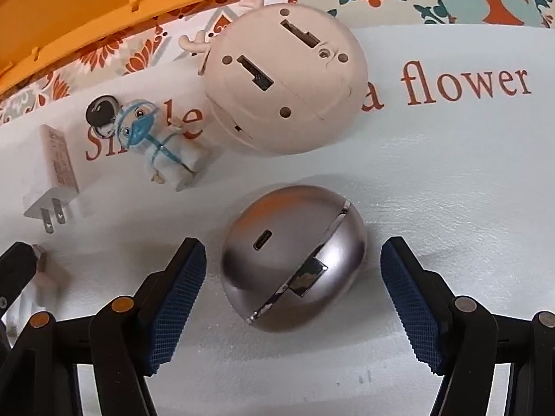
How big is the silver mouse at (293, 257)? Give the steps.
Actual size ≈ 4.9 cm
Edges: (249, 205), (332, 302)
Size in the image = √((332 - 249)² + (302 - 205)²) = 128 px
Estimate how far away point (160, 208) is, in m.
0.15
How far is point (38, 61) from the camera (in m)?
0.16
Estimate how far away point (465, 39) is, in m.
0.15
